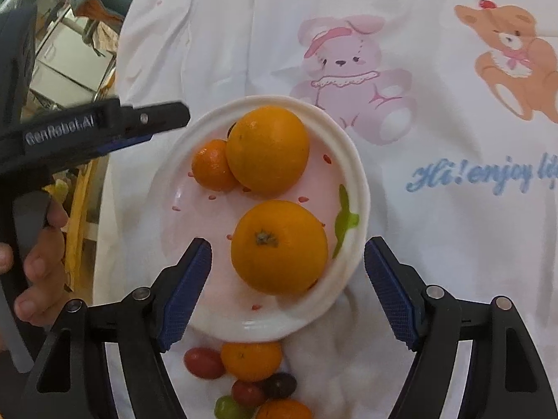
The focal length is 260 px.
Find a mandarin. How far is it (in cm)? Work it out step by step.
Pixel: (212, 164)
Opposite edges: (204, 144), (219, 191)
Span in the image = sqrt((219 - 204)**2 + (191 - 144)**2) = 49 px
Real span ~ 4.1 cm
Distance = focal length * real span / span in the image = 260 * 4.1 / 49 = 21.8 cm
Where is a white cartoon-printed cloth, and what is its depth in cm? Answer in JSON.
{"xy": [444, 231], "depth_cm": 13.2}
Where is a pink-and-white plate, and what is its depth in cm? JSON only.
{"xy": [356, 164], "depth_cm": 16.4}
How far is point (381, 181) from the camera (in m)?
0.166
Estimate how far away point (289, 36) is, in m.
0.247
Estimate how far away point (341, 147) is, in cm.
17.6
